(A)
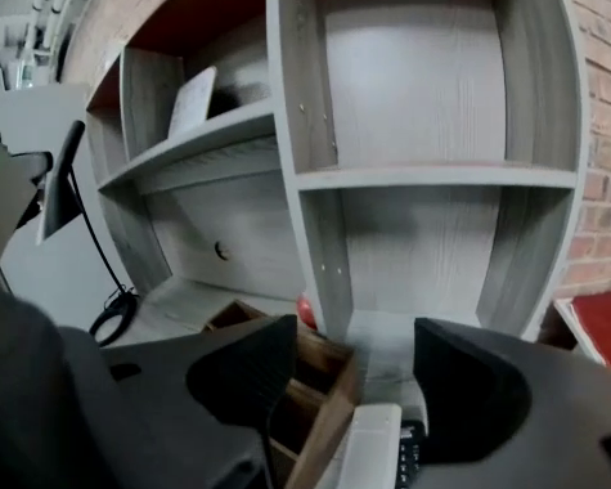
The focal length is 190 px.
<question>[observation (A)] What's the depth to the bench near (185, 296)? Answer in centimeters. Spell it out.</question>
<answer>Fifty-three centimetres</answer>
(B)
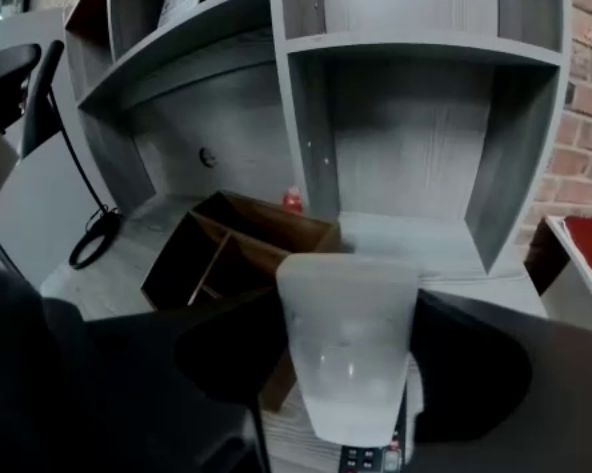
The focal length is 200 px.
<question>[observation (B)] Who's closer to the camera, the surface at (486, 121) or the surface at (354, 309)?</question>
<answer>The surface at (354, 309)</answer>
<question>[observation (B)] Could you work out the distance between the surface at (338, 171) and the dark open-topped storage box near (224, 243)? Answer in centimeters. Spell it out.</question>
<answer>Twenty-three centimetres</answer>
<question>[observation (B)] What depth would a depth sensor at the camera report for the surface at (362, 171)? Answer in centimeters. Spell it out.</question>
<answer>Thirty-two centimetres</answer>
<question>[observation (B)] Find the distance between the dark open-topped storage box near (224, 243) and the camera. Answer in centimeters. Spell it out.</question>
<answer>Twenty-one centimetres</answer>
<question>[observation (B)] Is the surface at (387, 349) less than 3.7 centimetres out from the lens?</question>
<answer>No</answer>
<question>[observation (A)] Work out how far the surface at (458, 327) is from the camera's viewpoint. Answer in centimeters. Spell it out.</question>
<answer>Six centimetres</answer>
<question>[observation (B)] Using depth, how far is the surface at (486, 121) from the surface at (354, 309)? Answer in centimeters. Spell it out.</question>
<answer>Thirty-three centimetres</answer>
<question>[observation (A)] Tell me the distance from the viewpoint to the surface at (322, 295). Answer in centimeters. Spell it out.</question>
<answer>Twenty-two centimetres</answer>
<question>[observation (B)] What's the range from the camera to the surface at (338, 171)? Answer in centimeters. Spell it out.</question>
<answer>Thirty-four centimetres</answer>
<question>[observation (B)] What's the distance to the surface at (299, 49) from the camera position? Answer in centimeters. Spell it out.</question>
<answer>Thirteen centimetres</answer>
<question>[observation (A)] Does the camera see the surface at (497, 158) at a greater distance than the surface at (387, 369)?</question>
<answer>No</answer>
